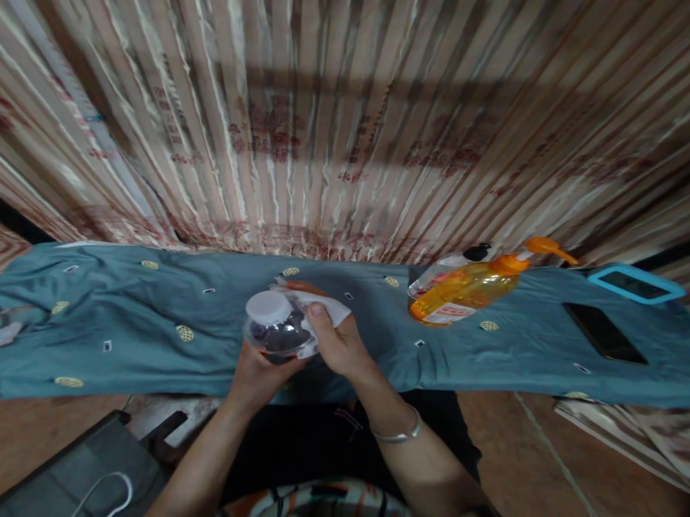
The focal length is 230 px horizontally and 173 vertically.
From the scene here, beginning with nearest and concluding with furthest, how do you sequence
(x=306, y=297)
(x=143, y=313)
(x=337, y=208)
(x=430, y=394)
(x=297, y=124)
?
(x=306, y=297)
(x=143, y=313)
(x=430, y=394)
(x=297, y=124)
(x=337, y=208)

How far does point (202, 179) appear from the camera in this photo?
0.793 m

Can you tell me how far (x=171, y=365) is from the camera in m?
0.323

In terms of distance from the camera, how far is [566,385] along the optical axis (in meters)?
0.477

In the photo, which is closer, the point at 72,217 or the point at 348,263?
the point at 348,263

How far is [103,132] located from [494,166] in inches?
48.71

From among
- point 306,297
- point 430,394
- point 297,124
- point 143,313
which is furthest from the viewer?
point 297,124

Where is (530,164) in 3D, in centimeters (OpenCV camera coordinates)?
(60.2, -41.2, 88.0)

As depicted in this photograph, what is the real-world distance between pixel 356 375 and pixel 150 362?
0.337m

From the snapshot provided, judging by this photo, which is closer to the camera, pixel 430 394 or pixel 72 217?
pixel 430 394

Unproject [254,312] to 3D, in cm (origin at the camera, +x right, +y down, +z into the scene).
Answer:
(-8.3, 6.7, 20.0)

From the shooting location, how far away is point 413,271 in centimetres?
61.2

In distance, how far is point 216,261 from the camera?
49.9 centimetres

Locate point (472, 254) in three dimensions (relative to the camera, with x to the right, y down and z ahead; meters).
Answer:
(0.209, -0.008, 0.424)

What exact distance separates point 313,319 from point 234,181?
0.866 m

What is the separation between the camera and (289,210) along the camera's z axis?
3.085ft

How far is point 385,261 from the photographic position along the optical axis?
1125 millimetres

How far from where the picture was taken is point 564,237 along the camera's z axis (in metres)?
1.159

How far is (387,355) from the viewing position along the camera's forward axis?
0.417m

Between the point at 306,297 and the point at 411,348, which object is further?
the point at 411,348

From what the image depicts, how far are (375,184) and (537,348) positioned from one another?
78.1 centimetres

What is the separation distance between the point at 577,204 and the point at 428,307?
1.048 meters

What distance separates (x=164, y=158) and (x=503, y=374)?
45.62 inches
